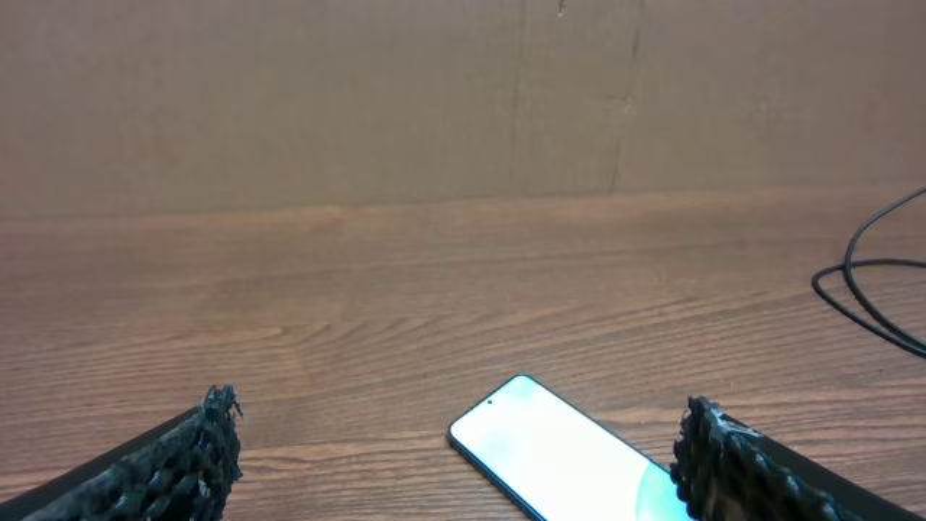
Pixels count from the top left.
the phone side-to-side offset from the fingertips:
2.4 in to the right
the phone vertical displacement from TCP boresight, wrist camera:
6.0 in down
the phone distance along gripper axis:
4.6 in
